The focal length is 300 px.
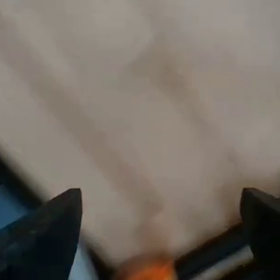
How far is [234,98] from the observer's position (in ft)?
0.927

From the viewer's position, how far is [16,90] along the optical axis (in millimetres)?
285

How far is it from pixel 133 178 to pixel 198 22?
159 millimetres

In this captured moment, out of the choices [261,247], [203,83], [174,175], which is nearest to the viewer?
[261,247]

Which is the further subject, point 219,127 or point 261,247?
point 219,127

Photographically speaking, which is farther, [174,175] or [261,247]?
[174,175]

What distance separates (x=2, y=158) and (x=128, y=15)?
186 mm

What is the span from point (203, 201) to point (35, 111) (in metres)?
0.191

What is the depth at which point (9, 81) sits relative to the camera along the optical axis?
0.282 metres

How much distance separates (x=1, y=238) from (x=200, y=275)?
316mm

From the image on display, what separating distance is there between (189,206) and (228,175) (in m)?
0.053

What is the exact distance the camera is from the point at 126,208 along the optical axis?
32.2 cm

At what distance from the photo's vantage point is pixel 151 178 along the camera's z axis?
0.310 metres

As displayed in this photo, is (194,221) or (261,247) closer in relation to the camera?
(261,247)

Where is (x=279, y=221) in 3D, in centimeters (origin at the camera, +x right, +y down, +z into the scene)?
(4.3, 2.5, 9.1)

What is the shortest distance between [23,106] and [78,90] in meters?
0.057

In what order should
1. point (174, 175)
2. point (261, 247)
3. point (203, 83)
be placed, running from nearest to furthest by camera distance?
point (261, 247), point (203, 83), point (174, 175)

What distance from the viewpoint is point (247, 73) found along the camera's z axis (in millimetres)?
275

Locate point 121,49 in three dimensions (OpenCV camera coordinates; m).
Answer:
(-0.016, -0.080, 0.271)

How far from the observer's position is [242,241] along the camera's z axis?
0.320 meters

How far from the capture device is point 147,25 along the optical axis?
0.868 ft

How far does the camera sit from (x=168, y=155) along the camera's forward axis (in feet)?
0.990

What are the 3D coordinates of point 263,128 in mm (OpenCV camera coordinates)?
(119, -11, 291)
